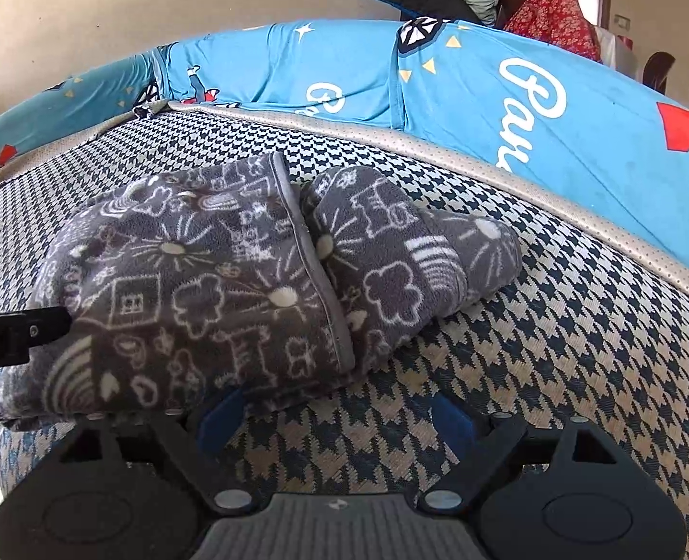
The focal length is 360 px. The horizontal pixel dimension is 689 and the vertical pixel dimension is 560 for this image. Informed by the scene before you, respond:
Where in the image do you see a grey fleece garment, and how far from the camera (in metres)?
(220, 283), 0.184 metres

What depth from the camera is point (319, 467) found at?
6.13 inches

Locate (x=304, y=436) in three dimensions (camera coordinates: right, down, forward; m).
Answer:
(-0.020, 0.079, 0.169)

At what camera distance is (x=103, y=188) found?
1.378ft

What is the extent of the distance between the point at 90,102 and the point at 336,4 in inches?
46.87

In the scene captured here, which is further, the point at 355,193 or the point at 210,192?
the point at 210,192

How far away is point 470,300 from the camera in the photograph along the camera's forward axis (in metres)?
0.198

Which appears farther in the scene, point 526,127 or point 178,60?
point 178,60

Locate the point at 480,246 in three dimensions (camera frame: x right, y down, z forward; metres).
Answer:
(0.077, -0.020, 0.193)

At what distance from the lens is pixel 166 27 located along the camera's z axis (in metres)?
0.953

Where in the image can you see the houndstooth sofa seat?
(550, 360)

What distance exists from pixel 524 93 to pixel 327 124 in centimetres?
26.8

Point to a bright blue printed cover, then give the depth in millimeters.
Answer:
(525, 87), 316 millimeters

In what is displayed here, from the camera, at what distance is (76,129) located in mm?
617

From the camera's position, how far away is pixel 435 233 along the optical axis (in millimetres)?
193

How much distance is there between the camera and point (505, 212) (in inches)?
12.24

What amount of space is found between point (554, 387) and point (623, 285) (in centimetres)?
14.0

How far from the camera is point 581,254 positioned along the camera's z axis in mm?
267

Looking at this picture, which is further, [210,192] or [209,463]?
[210,192]

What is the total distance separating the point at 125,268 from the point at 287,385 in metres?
0.115
